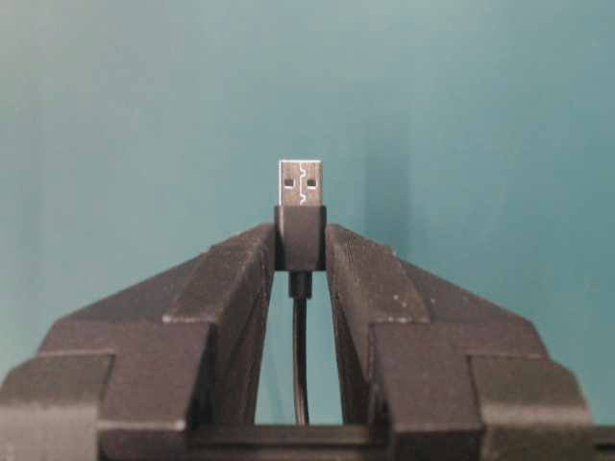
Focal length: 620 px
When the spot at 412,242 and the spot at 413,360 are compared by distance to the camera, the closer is the spot at 413,360.
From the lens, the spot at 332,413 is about 8.0 inches away.
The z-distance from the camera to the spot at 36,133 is 7.9 inches.
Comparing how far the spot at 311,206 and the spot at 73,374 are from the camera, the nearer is the spot at 73,374.
